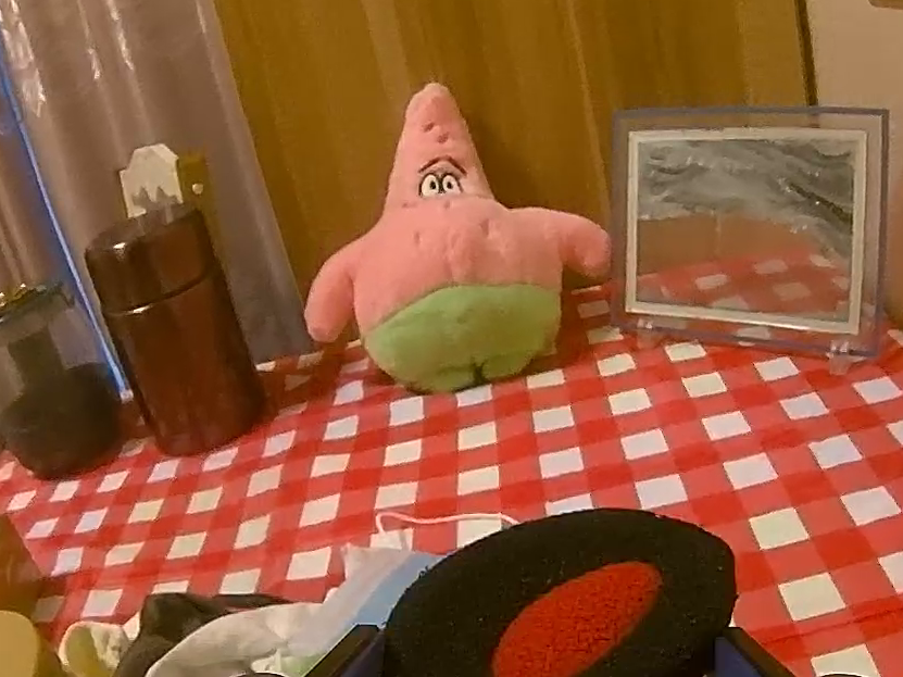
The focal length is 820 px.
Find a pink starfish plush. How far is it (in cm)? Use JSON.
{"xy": [451, 287], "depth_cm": 57.9}
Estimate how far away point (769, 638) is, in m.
0.36
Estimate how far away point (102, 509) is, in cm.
59.2
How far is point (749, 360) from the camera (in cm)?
58.1
